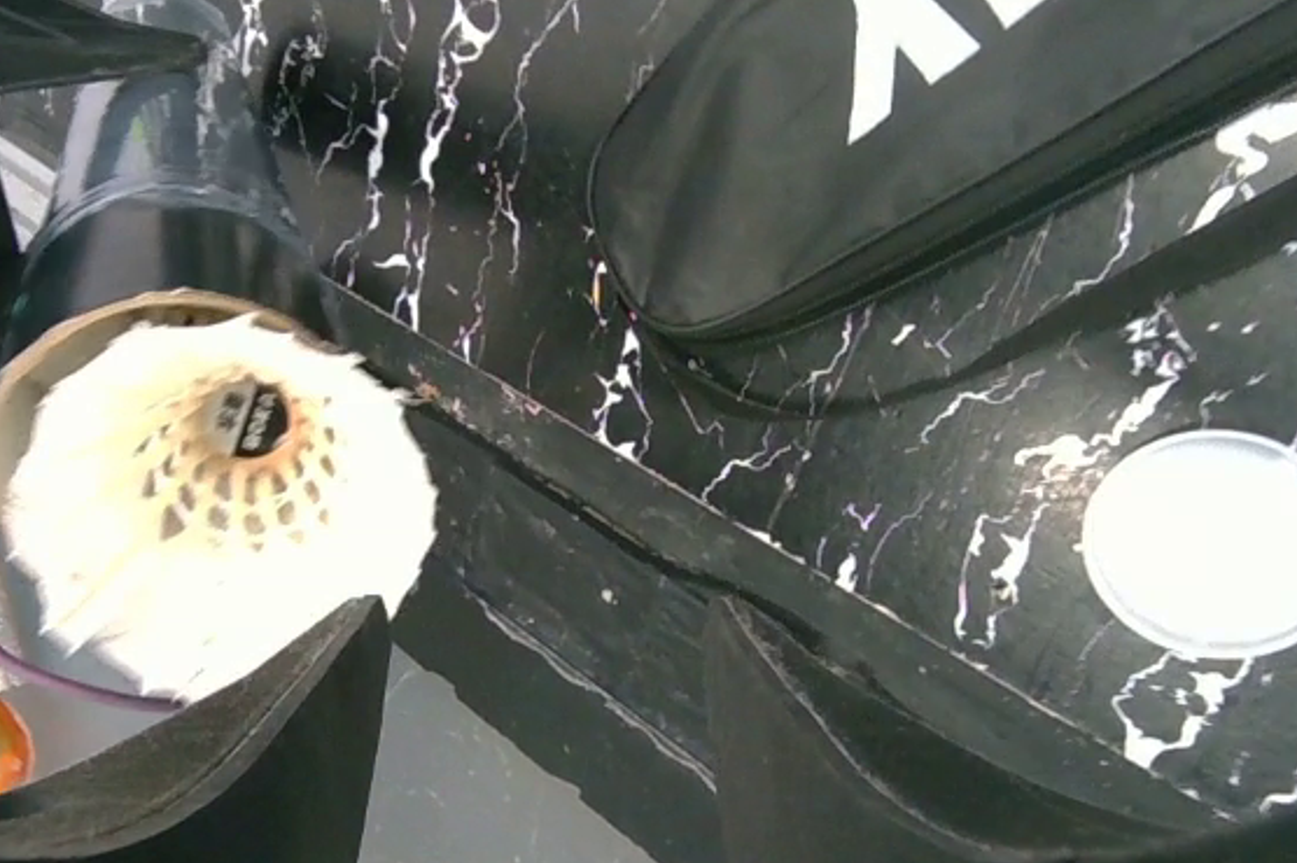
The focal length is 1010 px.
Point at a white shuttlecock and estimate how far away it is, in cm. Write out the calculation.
Location: (220, 507)
Edges: (31, 573), (401, 407)
Span in the image = √((401 - 31)² + (573 - 407)²) = 406 px
Physical span ≈ 7.1 cm
Distance from the camera = focal length · physical span / span in the image = 1010 · 7.1 / 406 = 17.7 cm
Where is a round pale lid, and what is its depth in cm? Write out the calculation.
Location: (1223, 549)
Edges: (1221, 432), (1221, 656)
Span in the image = 656 - 432 = 224 px
Physical span ≈ 6.6 cm
Distance from the camera = focal length · physical span / span in the image = 1010 · 6.6 / 224 = 29.8 cm
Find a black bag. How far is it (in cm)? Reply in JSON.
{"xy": [934, 71], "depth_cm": 30.4}
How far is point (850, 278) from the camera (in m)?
0.325
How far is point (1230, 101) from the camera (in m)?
0.266
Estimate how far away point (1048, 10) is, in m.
0.285
